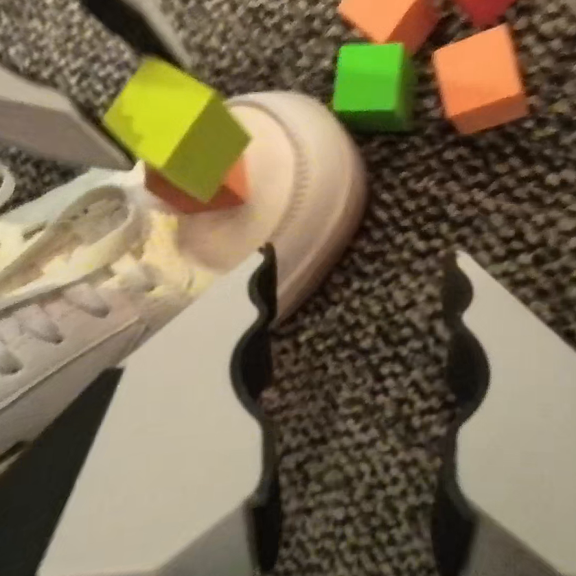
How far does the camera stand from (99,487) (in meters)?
0.08

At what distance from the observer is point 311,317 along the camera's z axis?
0.25 m

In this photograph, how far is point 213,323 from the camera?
0.348 ft

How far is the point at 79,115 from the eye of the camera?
0.474 feet

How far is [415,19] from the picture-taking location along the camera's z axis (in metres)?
0.21

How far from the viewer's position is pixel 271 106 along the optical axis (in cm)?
20.8
